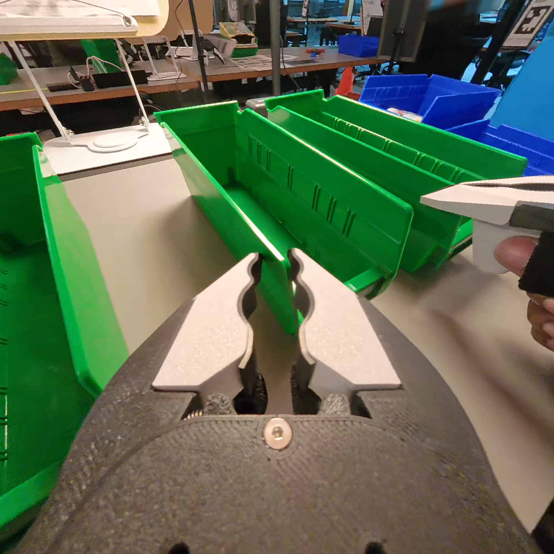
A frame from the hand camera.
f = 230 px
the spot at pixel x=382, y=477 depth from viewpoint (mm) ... 44
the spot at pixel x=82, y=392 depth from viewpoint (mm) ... 173
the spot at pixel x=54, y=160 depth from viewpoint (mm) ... 396
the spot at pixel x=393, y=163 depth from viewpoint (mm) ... 206
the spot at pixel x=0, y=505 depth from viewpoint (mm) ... 98
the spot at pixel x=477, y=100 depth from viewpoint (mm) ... 573
